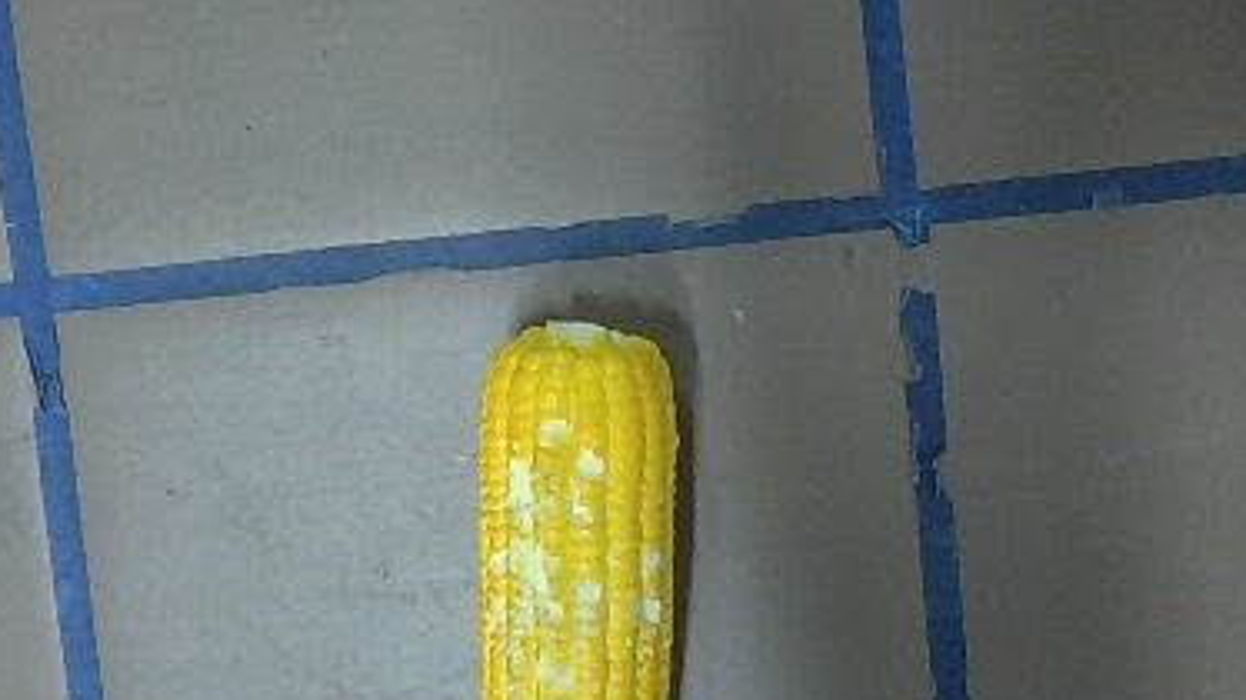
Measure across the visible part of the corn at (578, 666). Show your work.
Actual size: about 4.6 cm
Endpoints: (484, 666), (667, 666)
Size in the image = 667 - 484 = 183 px
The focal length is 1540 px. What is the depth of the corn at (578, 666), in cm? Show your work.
Distance from the camera = focal length * actual size / size in the image = 1540 * 4.6 / 183 = 38.7 cm
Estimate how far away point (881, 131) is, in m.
0.41
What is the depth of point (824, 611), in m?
0.42
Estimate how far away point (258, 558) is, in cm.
43.1
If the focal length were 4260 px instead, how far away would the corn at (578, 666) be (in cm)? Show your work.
Distance from the camera = focal length * actual size / size in the image = 4260 * 4.6 / 183 = 107.1 cm
